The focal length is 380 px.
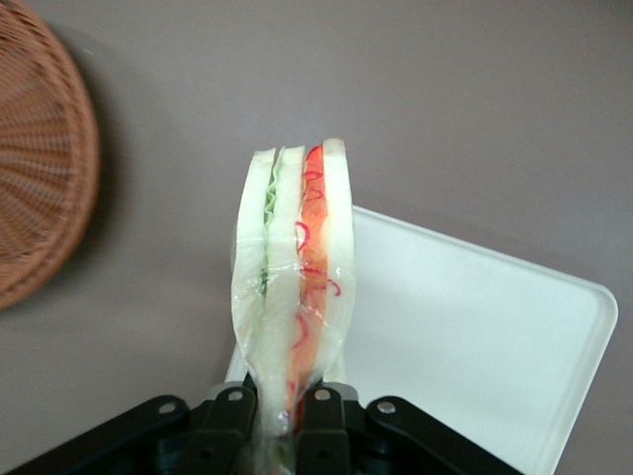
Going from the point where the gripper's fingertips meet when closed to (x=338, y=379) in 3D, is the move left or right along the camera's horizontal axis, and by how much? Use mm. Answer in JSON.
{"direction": "right", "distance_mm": 19}

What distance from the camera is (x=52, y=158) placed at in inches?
13.78

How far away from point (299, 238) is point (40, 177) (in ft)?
1.06

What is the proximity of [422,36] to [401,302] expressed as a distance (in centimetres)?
26.4

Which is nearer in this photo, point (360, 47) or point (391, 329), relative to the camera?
point (360, 47)

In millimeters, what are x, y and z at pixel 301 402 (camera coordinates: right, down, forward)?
(-6, 51, 122)

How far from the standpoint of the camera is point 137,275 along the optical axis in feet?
1.25

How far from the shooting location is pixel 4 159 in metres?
0.35

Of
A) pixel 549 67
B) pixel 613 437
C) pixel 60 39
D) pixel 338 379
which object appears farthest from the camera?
pixel 613 437

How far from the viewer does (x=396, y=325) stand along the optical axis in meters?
0.40

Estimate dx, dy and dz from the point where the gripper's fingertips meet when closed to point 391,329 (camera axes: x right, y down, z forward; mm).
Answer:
(87, 38, 238)

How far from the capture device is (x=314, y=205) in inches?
6.42

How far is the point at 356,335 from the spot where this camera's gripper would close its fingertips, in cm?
24.6

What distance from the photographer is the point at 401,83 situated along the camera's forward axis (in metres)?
0.37

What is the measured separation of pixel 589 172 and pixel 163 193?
17.02 inches

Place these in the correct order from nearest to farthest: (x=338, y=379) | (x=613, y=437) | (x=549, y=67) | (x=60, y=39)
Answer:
(x=338, y=379)
(x=60, y=39)
(x=549, y=67)
(x=613, y=437)

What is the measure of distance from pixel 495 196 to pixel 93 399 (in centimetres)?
46.4

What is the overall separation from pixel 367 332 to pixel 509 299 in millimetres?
155

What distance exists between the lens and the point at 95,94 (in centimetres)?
35.8

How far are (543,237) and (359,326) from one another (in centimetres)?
21.3

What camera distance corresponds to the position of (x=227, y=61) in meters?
0.36

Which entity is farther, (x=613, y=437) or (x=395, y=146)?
(x=613, y=437)

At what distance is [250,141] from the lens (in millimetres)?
373

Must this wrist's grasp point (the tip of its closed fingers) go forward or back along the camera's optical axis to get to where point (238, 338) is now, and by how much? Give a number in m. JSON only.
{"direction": "back", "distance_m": 0.020}

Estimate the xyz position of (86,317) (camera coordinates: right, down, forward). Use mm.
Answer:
(-234, 75, 384)

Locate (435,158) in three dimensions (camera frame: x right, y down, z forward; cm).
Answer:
(11.7, -8.4, 38.4)

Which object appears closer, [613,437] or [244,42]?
[244,42]
